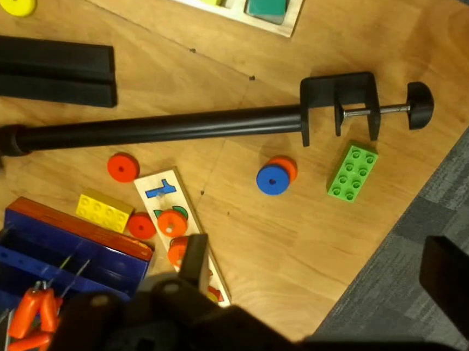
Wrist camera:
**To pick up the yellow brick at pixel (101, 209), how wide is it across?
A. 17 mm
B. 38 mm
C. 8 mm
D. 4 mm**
B

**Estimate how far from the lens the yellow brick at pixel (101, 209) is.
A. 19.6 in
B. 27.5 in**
A

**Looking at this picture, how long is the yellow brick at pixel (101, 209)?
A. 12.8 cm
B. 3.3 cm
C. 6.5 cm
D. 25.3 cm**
C

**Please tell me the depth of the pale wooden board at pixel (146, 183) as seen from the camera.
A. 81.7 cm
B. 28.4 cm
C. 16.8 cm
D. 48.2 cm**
D

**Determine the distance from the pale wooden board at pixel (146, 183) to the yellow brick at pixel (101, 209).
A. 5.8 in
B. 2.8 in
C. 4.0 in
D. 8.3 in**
B

